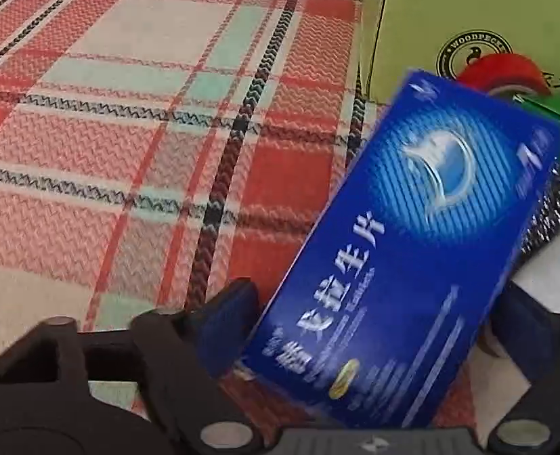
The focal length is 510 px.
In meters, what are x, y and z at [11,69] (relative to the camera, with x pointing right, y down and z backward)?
(-0.147, -0.077, -0.233)

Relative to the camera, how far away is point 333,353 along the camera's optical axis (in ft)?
0.432

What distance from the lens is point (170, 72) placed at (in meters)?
0.237

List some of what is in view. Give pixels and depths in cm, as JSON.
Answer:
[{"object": "blue medicine box", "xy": [422, 236], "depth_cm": 13.6}]

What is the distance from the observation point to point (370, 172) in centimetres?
14.5

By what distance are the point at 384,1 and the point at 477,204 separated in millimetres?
106

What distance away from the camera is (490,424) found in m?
0.138

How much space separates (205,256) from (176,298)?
1.9 cm

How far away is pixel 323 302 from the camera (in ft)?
0.452

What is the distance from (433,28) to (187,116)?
11.4 cm

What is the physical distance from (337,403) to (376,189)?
62 mm

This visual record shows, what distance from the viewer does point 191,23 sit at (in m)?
0.271

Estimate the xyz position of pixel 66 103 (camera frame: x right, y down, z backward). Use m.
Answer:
(-0.102, -0.054, -0.217)

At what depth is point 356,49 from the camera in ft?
0.872

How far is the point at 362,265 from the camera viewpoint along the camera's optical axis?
13.8 centimetres

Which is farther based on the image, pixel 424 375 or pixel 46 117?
pixel 46 117

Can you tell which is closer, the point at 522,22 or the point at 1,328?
the point at 1,328

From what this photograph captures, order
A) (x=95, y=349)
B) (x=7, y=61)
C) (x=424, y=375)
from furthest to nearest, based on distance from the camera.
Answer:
(x=7, y=61)
(x=424, y=375)
(x=95, y=349)
